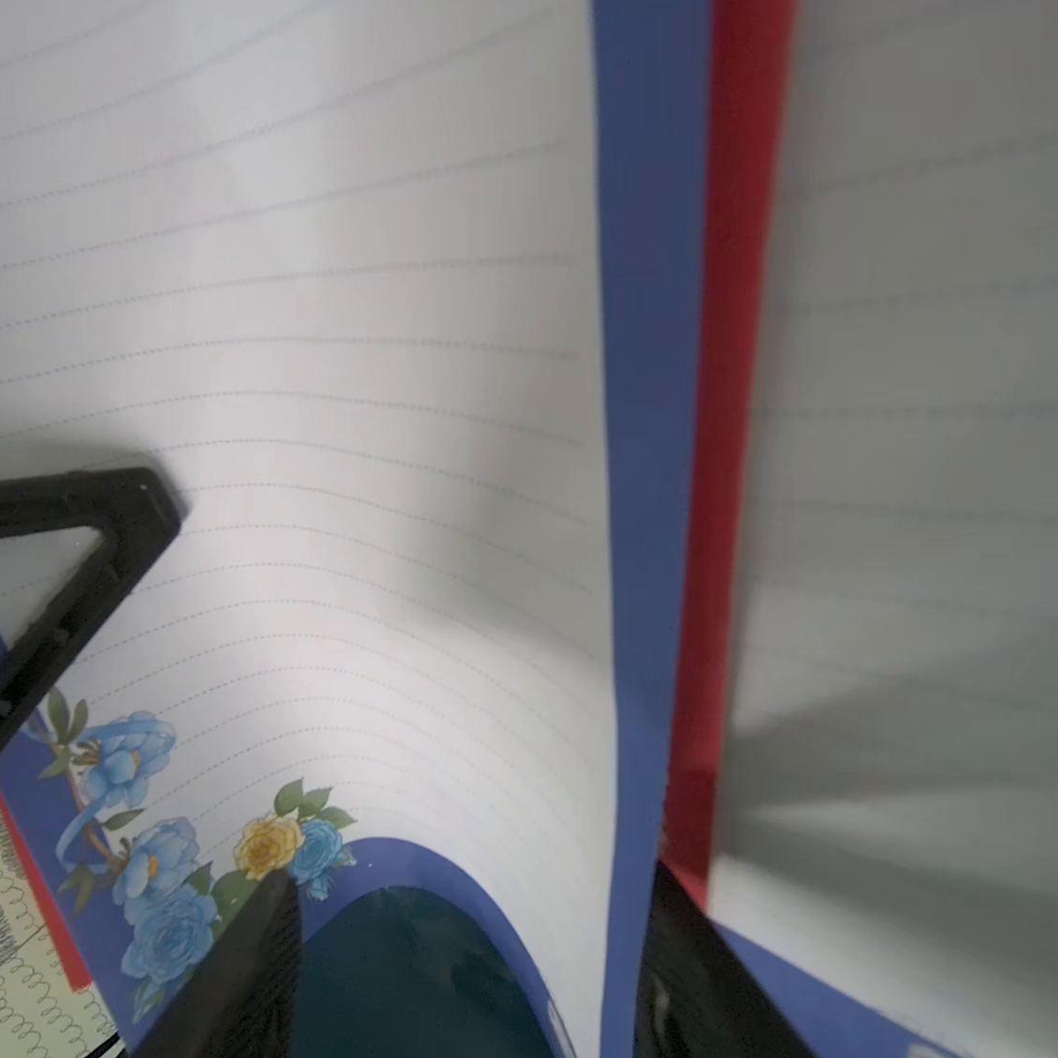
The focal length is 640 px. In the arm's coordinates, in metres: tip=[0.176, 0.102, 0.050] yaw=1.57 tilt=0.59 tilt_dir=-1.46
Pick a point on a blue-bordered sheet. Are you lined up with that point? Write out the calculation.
Blue-bordered sheet: pixel (296, 376)
Where the gripper would land: (546, 770)
Offset right in the image ≈ -0.051 m
Offset up in the image ≈ 0.059 m
Image right, in the arm's axes = (cos(yaw), sin(yaw)) = (cos(1.57), sin(1.57)) = (0.001, 1.000)
Image up, in the arm's axes = (-sin(yaw), cos(yaw)) = (-1.000, 0.001)
Move = offset right · image right + offset up · image up = -0.051 · (0.001, 1.000) + 0.059 · (-1.000, 0.001) = (-0.059, -0.051) m
Target = tip + move = (0.176, 0.102) + (-0.059, -0.051) = (0.117, 0.051) m
Length of the move = √((-0.059)² + (-0.051)²) = 0.078 m
Lined up (within 0.02 m)? 0.078 ≥ 0.02, so no
